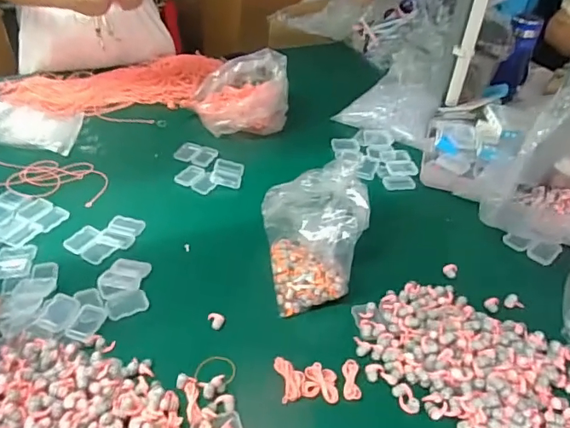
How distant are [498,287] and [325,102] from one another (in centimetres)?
61.4

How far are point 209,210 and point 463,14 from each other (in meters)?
0.663

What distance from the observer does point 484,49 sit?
45.81 inches

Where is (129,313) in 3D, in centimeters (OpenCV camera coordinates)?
(-21.4, 13.6, 66.1)

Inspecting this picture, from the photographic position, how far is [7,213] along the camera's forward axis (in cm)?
78.3

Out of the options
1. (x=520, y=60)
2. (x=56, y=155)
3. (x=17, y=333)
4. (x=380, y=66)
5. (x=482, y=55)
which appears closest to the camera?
(x=17, y=333)

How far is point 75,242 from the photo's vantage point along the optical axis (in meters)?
0.749

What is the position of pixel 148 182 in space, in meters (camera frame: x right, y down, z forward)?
(-0.250, -0.057, 0.888)

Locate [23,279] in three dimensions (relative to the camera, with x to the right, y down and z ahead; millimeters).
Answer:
(-375, 93, 680)

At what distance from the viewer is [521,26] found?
1.283 meters

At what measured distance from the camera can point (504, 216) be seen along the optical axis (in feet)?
2.501

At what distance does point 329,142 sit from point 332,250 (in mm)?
443

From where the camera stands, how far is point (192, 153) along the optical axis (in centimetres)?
96.0

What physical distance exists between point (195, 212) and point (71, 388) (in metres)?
0.374

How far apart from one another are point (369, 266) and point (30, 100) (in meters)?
0.799

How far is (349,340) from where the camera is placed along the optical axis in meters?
0.664

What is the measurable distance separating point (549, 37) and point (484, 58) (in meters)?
0.863

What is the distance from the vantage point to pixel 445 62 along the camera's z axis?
1.102 metres

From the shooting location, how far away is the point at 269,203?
31.08 inches

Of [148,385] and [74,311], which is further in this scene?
[74,311]

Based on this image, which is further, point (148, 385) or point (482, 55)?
point (482, 55)

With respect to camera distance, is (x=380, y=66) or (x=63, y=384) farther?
(x=380, y=66)

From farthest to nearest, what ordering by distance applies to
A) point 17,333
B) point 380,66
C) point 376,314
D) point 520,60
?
point 380,66, point 520,60, point 376,314, point 17,333
